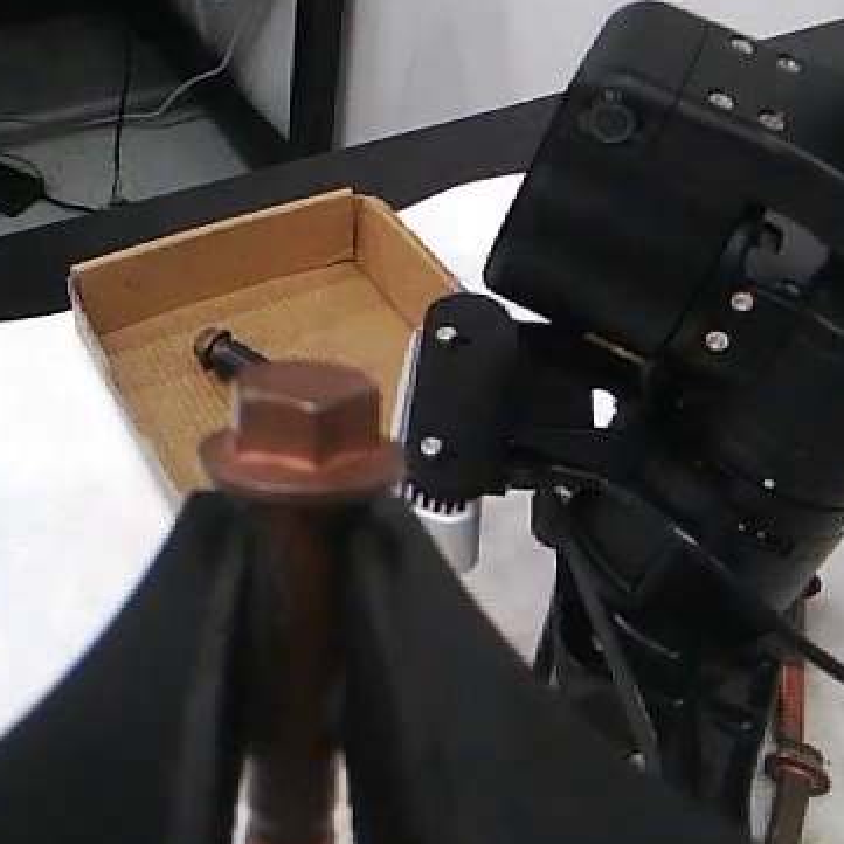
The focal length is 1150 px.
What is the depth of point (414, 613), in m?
0.091
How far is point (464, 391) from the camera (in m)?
0.292
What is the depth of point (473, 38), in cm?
128.6
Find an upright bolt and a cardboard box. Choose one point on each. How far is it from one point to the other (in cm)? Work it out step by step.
Upright bolt: pixel (295, 436), depth ≈ 10.3 cm
Cardboard box: pixel (139, 284), depth ≈ 54.9 cm
Difference in the image plane ≈ 6.6 cm
Depth difference = 54.9 - 10.3 = 44.6 cm
Straight-line distance = √(difference in the image plane² + depth difference²) = √(6.6² + 44.6²) = 45.1 cm
